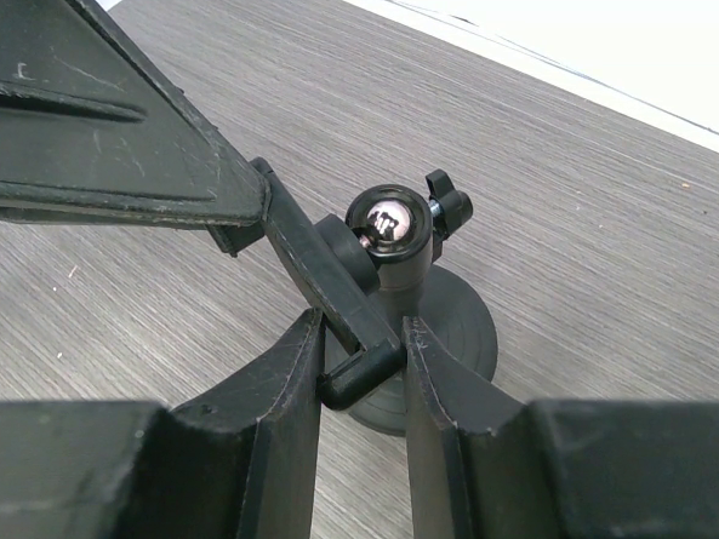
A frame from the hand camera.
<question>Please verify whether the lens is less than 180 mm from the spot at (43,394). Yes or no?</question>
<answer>no</answer>
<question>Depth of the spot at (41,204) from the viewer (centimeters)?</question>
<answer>Close to 10.5 cm.</answer>
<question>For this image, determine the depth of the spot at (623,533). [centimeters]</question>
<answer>Somewhere near 2.8 cm.</answer>
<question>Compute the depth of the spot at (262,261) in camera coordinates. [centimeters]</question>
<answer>The depth is 35.1 cm.</answer>
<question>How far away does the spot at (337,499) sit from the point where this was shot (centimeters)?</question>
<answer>Its depth is about 27.1 cm.</answer>
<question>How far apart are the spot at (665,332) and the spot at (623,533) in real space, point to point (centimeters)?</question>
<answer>I get 32.3 cm.</answer>
